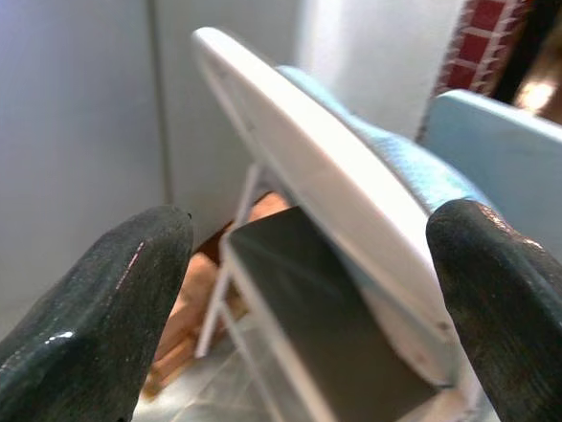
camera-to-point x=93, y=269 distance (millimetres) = 66
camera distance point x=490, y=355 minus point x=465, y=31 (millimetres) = -585
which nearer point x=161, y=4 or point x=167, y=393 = point x=161, y=4
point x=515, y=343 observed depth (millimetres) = 69
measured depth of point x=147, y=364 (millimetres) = 77
